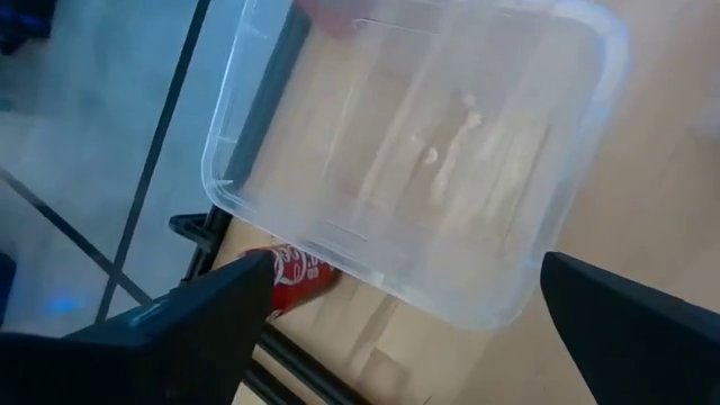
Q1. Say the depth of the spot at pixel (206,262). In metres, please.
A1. Around 0.46 metres.

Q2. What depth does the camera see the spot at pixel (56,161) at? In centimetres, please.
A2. Maybe 196 centimetres.

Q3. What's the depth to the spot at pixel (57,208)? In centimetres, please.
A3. 195 centimetres or so.

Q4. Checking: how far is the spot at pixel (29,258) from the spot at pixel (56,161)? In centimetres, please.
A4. roughly 59 centimetres

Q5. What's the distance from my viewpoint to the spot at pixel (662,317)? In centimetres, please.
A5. 7 centimetres.

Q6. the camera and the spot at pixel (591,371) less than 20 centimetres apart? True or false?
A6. true

